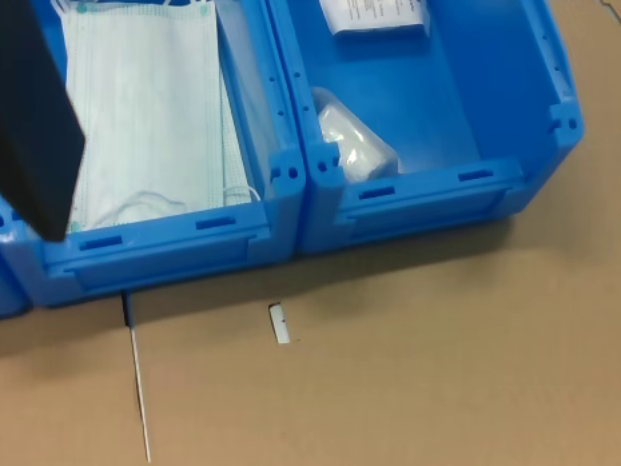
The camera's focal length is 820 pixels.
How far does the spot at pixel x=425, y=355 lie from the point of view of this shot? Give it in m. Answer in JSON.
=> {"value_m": 0.467}
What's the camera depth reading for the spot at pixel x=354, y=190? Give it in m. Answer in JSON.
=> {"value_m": 0.458}
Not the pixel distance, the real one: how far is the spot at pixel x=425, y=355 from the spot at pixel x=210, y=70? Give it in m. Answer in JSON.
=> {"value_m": 0.234}
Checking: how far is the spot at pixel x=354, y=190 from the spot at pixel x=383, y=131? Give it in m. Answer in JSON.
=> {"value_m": 0.101}
